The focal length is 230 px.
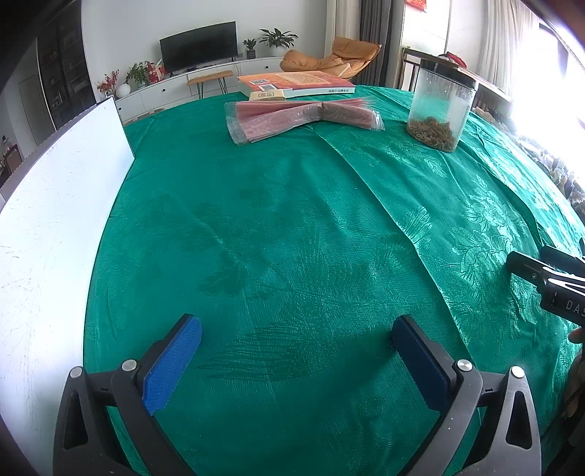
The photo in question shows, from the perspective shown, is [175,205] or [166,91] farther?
[166,91]

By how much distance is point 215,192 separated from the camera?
6.83 inches

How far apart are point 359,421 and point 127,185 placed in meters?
0.286

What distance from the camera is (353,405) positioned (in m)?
0.086

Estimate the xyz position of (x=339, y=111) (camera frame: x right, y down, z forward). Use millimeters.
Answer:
(54, -176, 241)

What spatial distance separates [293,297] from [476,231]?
0.553 feet

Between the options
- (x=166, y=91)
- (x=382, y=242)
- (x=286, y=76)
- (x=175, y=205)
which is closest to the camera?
(x=382, y=242)

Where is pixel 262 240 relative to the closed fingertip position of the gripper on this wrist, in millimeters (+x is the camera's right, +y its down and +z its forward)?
(-21, -42, 13)

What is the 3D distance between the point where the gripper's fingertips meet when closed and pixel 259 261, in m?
0.037

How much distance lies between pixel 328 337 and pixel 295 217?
8.3cm

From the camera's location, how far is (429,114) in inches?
8.32

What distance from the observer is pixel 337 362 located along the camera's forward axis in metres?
0.099

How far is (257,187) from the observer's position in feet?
0.575

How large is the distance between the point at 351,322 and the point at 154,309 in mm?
114

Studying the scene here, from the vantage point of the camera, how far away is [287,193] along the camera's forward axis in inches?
6.69

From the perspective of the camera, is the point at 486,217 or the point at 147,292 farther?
the point at 486,217

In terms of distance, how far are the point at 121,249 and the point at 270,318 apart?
13.2 cm

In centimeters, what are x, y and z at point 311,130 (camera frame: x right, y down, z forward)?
(1.8, -14.3, 23.9)

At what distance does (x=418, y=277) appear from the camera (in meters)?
0.126

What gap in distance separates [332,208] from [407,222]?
58 mm

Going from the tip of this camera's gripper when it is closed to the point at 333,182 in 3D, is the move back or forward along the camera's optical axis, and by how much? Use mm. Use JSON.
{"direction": "forward", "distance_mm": 48}

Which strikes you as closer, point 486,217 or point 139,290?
point 139,290

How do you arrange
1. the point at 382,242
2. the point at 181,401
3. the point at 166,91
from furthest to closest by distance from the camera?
1. the point at 166,91
2. the point at 382,242
3. the point at 181,401

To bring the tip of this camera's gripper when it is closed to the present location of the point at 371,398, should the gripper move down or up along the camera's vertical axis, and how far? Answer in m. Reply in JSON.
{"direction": "down", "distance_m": 0.035}

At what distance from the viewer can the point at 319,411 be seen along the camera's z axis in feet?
0.279

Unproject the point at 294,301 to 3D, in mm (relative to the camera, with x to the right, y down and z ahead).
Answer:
(-1, 26, 119)

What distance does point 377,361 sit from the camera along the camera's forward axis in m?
0.098
